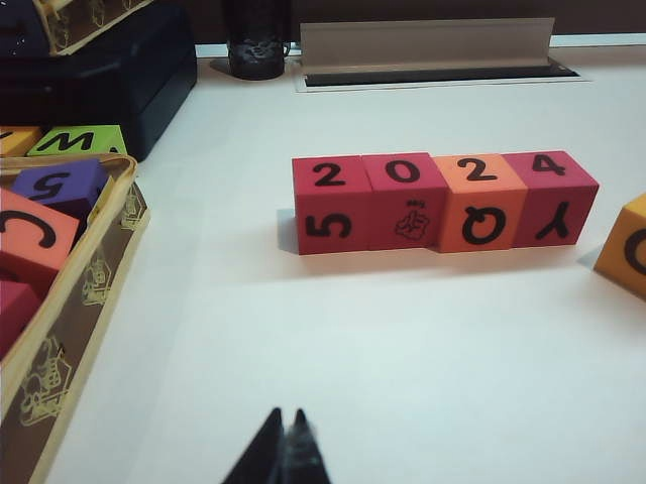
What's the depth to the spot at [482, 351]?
approx. 25.7 centimeters

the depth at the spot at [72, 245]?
approx. 26.9 centimeters

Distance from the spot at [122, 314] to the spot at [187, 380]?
approx. 7.0 centimeters

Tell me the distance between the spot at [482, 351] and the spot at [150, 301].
approx. 20.1 centimeters

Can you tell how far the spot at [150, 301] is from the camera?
approx. 28.7 centimeters

